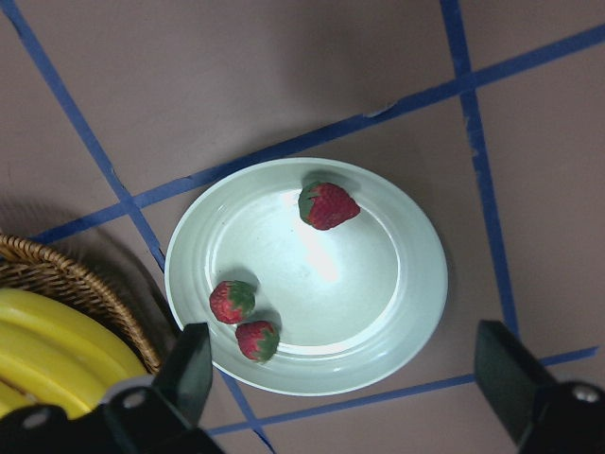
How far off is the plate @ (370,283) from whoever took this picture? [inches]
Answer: 12.8 in
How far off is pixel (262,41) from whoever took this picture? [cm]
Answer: 26.0 cm
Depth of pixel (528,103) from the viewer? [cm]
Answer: 26.9 cm
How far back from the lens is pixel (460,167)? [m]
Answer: 0.289 m
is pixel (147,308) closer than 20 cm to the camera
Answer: no
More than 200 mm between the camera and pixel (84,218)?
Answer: yes
